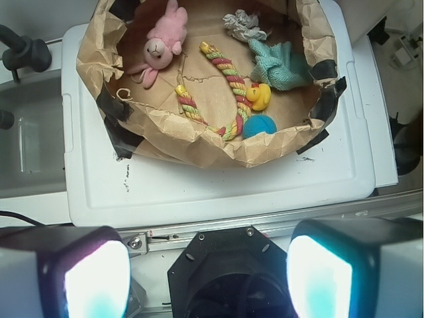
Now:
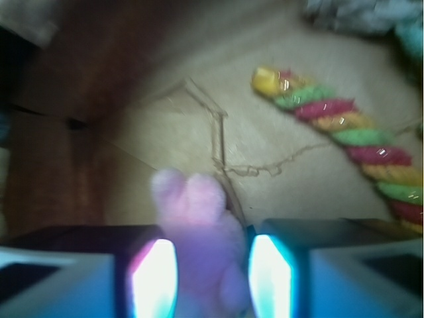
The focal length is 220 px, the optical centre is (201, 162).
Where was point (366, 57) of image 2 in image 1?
[240, 49]
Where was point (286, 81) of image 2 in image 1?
[211, 48]
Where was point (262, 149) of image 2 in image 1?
[198, 72]
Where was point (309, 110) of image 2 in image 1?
[216, 60]
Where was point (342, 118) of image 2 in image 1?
[226, 65]
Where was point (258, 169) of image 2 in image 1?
[194, 78]
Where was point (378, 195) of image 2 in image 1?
[233, 95]
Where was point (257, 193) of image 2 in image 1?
[192, 88]
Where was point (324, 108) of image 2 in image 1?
[221, 61]
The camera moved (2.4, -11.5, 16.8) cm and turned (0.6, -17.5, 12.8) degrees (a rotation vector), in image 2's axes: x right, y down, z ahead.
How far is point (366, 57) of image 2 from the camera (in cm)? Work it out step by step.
Match in image 1: (240, 49)
Lens distortion: too large to triangulate
Depth by eye ~ 9.4 cm
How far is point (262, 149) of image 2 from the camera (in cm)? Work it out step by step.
Match in image 1: (198, 72)
Lens distortion: small
Without the rotation = (198, 72) rotated by (-0.6, 17.5, -12.8) degrees = (246, 67)
Disparity in y = 67 - 149 = -82 px
Pixels from centre = 67 - 162 = -95 px
Depth = (focal length * move down - pixels from centre * move ahead) / disparity = (220 * (-11.5) - (-95) * 16.8) / (-82) = (-2530 - (-1596)) / (-82) = -934 / (-82) = 11.4 cm
